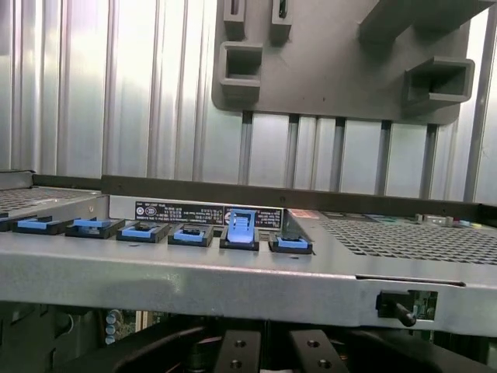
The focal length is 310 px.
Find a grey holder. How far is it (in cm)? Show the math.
Location: (439, 83)
Edges: (404, 86), (471, 86)
Apparent size = 471 − 404 = 67 px
True size ≈ 4.8 cm
Depth = focal length × true size ÷ apparent size = 310 × 4.8 ÷ 67 = 22.2 cm
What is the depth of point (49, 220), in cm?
13.2
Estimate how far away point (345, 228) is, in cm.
18.0
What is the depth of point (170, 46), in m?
0.258
